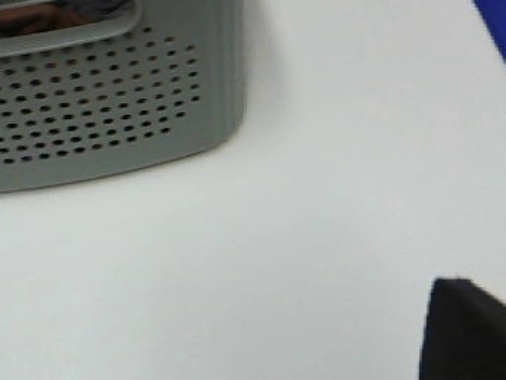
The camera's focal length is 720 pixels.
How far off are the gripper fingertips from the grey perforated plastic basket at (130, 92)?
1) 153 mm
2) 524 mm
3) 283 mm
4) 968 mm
3)
